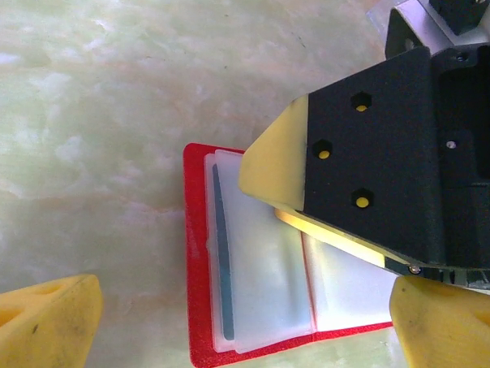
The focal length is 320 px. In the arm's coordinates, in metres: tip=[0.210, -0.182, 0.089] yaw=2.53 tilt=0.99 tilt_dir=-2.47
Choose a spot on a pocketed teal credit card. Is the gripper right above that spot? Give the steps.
Pocketed teal credit card: pixel (226, 299)
Going straight down, the gripper lands at: (188, 287)
Error right in the image ~ 0.019 m
Error up in the image ~ -0.005 m
Image right, in the arm's axes = (cos(yaw), sin(yaw)) = (cos(2.53), sin(2.53)) = (-0.819, 0.574)
Image up, in the arm's axes = (-sin(yaw), cos(yaw)) = (-0.574, -0.819)
Move = error right * image right + error up * image up = 0.019 * (-0.819, 0.574) + (-0.005) * (-0.574, -0.819) = (-0.013, 0.015) m
Target = tip + move = (0.210, -0.182) + (-0.013, 0.015) = (0.197, -0.167) m
Length of the move = sqrt((-0.013)**2 + 0.015**2) = 0.01985 m
Lined up (within 0.02 m)? 0.01985 < 0.02, so yes
